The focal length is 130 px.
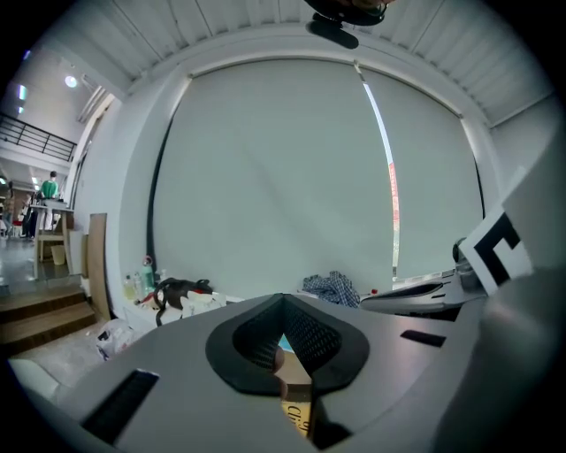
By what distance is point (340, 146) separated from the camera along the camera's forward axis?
2.229 feet

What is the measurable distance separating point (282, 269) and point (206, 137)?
1.02 metres

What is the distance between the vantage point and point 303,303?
0.296ft

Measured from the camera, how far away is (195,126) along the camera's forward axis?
78.6cm

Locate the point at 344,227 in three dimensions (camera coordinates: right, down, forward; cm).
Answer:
(33.2, 0.0, 65.7)

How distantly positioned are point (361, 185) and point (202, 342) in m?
0.83

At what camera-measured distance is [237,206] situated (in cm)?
72.9

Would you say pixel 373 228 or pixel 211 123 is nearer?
pixel 373 228

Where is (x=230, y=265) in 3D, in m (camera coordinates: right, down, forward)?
(-0.287, 0.217, 0.721)

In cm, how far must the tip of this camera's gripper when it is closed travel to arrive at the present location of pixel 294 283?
61.7

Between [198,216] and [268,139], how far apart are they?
64.1cm

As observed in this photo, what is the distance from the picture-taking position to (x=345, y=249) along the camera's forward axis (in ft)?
2.13

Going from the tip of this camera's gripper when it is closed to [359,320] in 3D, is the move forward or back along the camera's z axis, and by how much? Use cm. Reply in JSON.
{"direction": "back", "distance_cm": 4.9}

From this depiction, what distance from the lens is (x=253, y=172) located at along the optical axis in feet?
2.38

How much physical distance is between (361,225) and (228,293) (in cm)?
84.1

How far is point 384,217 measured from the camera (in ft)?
2.09

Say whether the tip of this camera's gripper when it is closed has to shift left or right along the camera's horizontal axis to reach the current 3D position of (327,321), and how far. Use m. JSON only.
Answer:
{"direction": "right", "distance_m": 0.019}

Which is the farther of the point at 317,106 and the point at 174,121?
the point at 174,121

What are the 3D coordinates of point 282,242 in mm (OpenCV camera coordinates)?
(9, 78, 689)

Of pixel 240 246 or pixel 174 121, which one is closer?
pixel 240 246

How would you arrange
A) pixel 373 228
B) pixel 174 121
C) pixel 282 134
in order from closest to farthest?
pixel 373 228 → pixel 282 134 → pixel 174 121

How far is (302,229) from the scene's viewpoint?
2.232 ft

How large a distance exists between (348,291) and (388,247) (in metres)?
0.39

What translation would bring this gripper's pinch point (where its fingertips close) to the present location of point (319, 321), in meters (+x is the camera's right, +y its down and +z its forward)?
(0.014, 0.000, -0.044)

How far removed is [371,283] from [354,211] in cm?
41.4

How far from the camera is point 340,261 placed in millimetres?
649

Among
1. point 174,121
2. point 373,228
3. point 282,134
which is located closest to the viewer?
point 373,228
